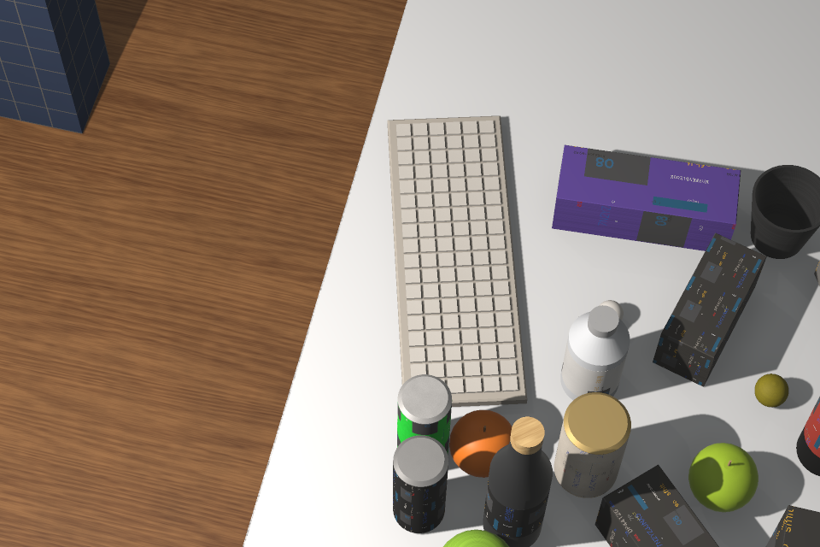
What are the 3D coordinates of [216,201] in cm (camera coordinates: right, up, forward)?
(-30.2, 11.3, 272.3)

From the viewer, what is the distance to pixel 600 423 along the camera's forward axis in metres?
1.693

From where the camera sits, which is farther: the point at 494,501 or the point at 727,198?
the point at 727,198

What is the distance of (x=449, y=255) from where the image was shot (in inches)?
74.92

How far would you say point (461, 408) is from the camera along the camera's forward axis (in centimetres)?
183.3

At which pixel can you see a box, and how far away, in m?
[709,309], 1.813 m

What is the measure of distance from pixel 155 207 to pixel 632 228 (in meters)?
1.030

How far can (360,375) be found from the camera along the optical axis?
6.071 feet

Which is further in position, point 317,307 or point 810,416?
point 317,307

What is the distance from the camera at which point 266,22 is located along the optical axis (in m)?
2.890

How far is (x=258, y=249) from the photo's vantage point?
2.682 meters

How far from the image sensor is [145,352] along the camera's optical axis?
259.4cm

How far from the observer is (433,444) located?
166.8 cm

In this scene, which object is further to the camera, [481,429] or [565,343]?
[565,343]

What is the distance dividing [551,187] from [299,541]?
1.644ft

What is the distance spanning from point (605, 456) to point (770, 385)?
23.1cm

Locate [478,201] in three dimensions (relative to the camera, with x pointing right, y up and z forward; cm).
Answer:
(7.6, 8.0, 193.7)

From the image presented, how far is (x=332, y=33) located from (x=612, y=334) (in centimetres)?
127.8
